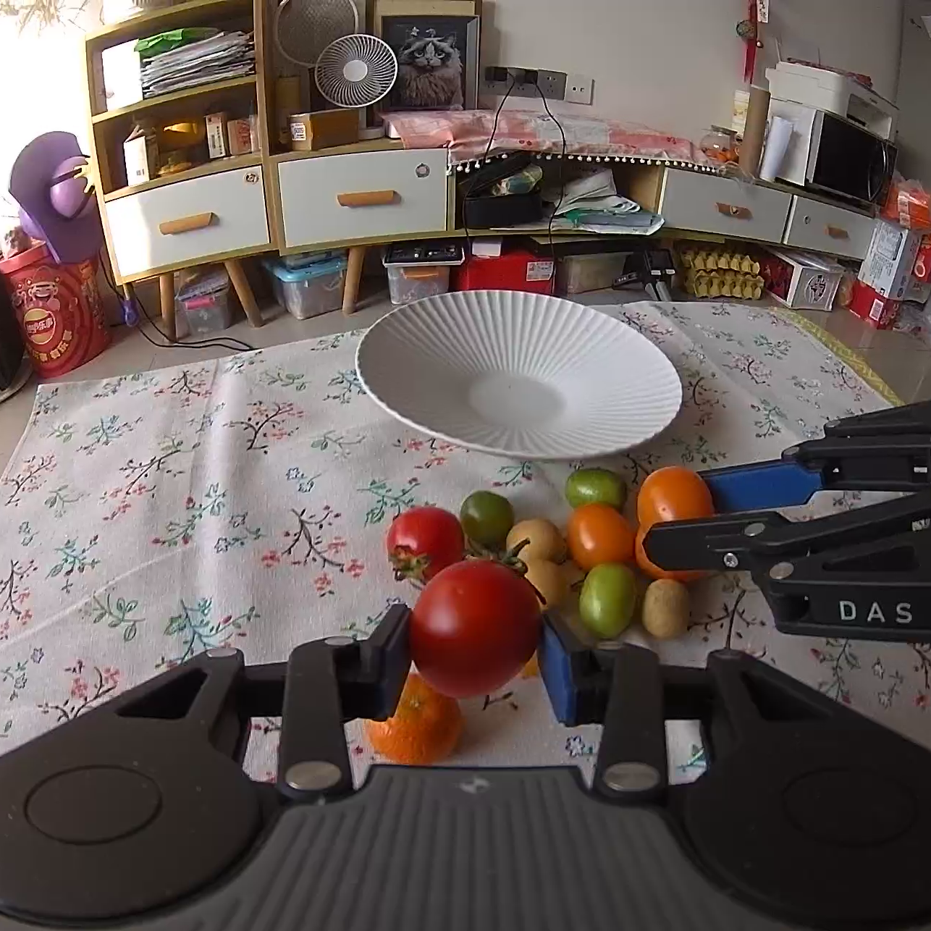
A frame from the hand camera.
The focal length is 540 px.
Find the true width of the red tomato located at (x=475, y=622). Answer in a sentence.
The estimated width of the red tomato located at (x=475, y=622) is 3.2 centimeters.
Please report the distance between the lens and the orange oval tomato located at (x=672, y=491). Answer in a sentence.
The camera is separated from the orange oval tomato located at (x=672, y=491) by 19.2 centimeters.
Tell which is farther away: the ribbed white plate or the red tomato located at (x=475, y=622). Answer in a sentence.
Comparing how far the ribbed white plate and the red tomato located at (x=475, y=622) are from the camera, the farther is the ribbed white plate.
